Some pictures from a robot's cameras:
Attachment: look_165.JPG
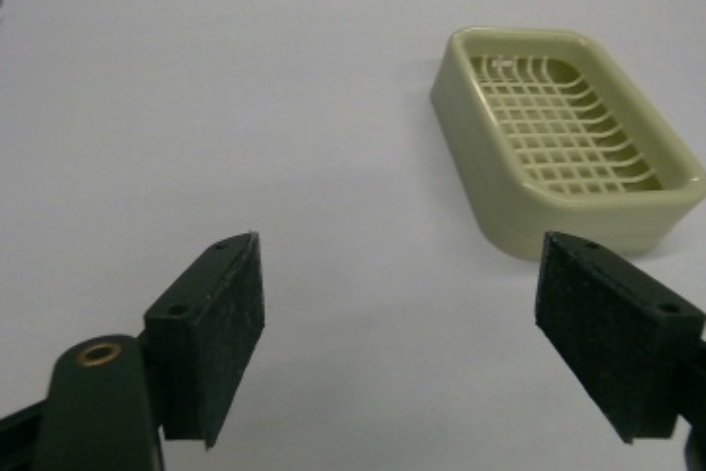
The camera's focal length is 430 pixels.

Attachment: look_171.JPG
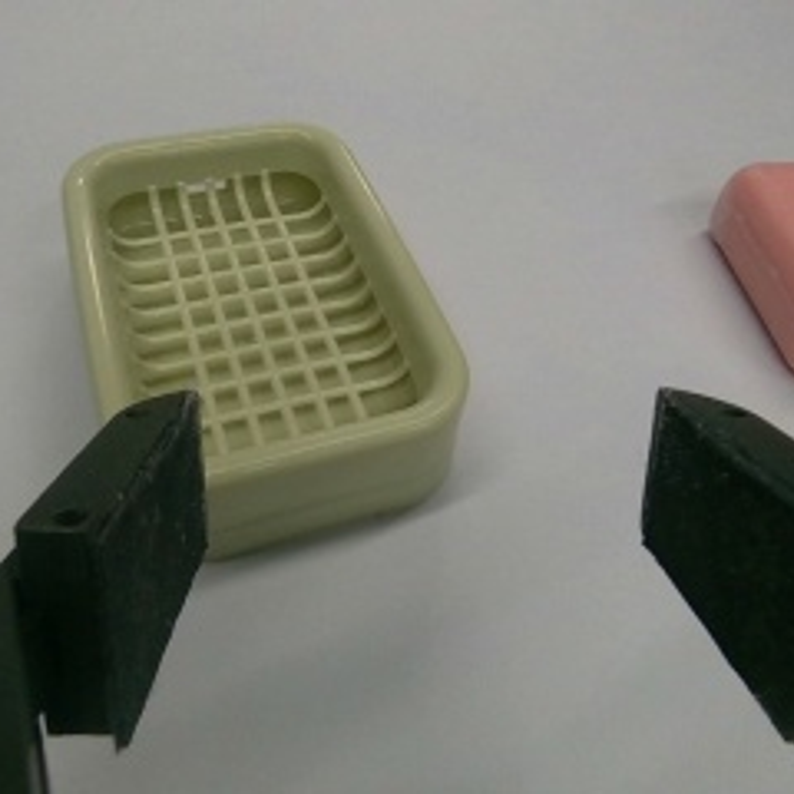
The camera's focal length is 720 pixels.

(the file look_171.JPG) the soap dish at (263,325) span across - 8.2 centimeters
